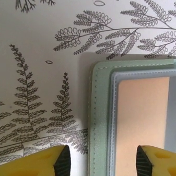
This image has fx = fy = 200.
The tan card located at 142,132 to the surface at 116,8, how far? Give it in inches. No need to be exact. 3
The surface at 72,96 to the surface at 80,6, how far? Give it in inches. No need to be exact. 2
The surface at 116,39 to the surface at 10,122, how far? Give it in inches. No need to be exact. 3
